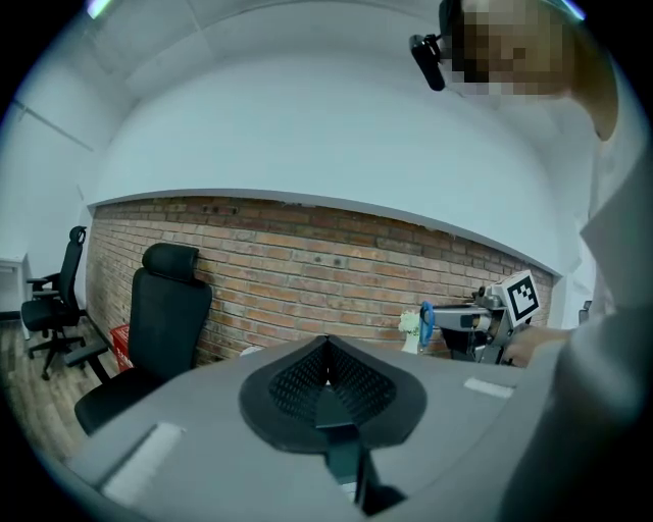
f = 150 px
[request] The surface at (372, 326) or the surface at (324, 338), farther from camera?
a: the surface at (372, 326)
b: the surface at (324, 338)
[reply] a
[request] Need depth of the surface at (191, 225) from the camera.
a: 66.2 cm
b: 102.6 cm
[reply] a
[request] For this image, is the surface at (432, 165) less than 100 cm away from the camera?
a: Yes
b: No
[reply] a
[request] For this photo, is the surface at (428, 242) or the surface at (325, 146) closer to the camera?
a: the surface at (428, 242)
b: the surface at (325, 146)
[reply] b
